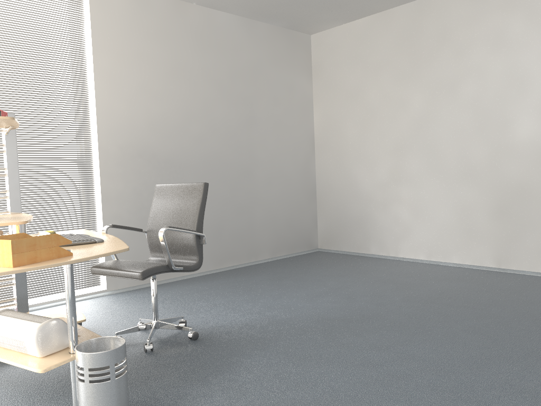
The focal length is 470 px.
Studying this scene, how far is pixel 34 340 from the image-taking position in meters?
2.12

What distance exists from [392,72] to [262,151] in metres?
1.82

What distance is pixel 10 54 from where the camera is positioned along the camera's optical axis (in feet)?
13.0

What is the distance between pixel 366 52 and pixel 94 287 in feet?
13.7

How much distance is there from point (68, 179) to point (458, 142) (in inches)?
157

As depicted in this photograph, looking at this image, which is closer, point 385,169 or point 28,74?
point 28,74

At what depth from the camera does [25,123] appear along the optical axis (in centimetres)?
405

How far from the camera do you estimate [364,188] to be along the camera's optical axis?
19.7 ft

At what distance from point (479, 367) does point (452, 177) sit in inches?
118

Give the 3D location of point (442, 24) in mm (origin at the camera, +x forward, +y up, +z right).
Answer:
(5101, 1941, 1872)

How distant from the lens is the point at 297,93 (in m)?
6.29

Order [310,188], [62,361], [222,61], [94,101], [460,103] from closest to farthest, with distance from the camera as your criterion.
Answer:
[62,361] → [94,101] → [460,103] → [222,61] → [310,188]

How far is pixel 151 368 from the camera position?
269 centimetres

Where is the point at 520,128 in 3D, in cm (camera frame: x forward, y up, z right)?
(461, 73, 245)

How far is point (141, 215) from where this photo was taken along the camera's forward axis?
4.74 meters

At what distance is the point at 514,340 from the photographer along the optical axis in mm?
2880

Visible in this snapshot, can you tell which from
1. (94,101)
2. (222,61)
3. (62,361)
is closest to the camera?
(62,361)

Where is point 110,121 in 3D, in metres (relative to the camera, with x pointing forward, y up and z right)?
(4.50, 0.78, -1.54)

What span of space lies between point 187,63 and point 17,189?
8.28ft

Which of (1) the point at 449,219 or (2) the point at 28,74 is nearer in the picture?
(2) the point at 28,74

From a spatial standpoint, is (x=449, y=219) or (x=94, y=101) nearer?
(x=94, y=101)

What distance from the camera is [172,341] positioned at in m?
3.12

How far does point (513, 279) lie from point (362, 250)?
6.49 ft
